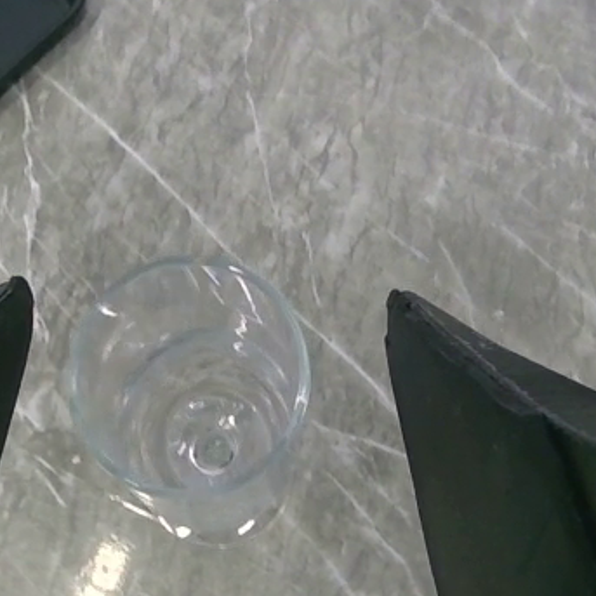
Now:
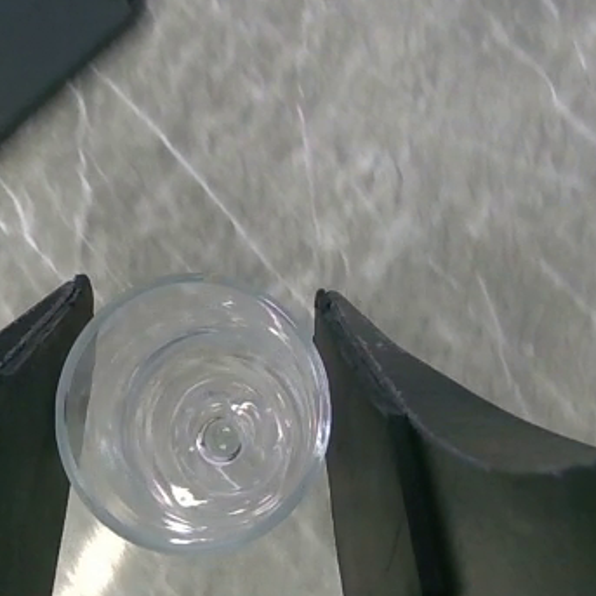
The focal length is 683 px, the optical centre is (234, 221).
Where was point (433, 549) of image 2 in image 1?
on the gripper
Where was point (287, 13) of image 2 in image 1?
[229, 4]
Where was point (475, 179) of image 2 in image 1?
[429, 151]
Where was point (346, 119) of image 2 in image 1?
[296, 101]
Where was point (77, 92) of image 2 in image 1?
[21, 94]
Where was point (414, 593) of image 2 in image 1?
on the gripper
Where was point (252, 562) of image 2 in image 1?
[233, 557]
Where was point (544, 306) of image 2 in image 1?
[510, 269]
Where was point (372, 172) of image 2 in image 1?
[327, 151]
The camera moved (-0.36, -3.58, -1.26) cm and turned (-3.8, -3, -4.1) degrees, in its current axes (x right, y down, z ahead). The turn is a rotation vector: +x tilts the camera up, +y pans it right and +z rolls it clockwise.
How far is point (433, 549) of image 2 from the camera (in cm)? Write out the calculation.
Match in image 1: it moves with the camera, so can't triangulate
Depth by eye ≈ 6.5 cm
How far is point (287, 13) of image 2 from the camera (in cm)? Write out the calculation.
Match in image 1: (229, 4)
Lens distortion: small
Without the rotation = (229, 4) rotated by (3.8, 3, 4.1) degrees = (283, -46)
Disparity in y = -46 - 13 = -59 px
Pixels from centre = -46 - 221 = -267 px
Depth = (focal length · move down - pixels from centre · move ahead) / disparity = (683 · (-3.58) - (-267) · (-1.26)) / (-59) = (-2445.14 - 336.42) / (-59) = -2781.56 / (-59) = 47.1 cm
